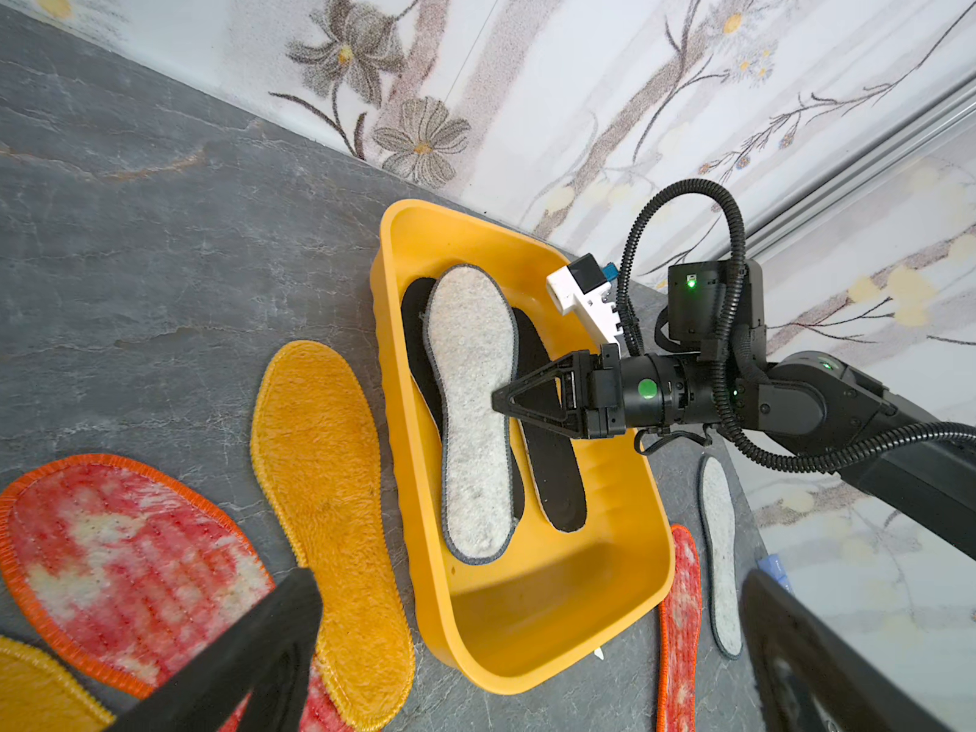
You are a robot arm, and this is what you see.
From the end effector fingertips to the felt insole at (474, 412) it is 24.0 centimetres.
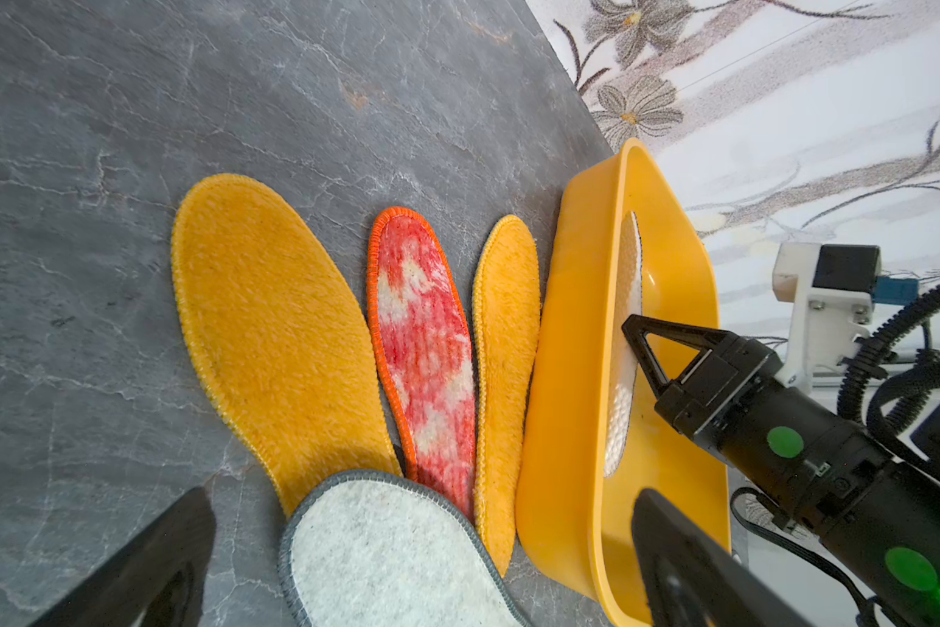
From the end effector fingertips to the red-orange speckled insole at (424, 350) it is 14.6 centimetres.
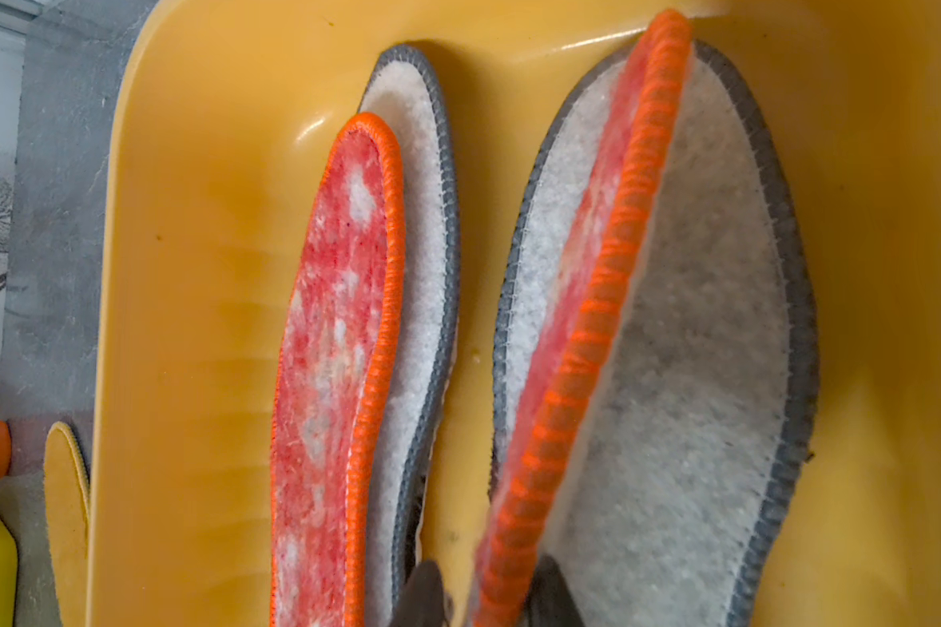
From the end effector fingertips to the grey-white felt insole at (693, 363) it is 6.8 centimetres.
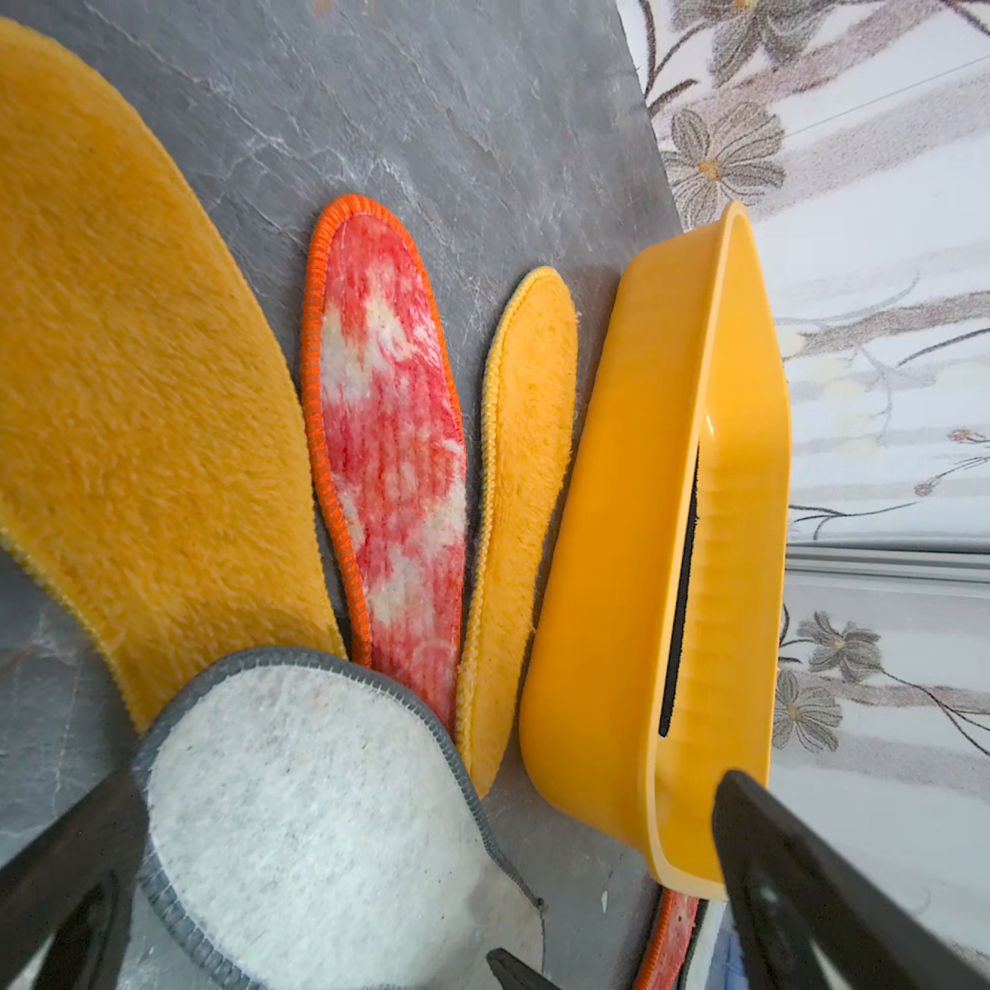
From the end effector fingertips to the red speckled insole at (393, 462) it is 11.3 centimetres.
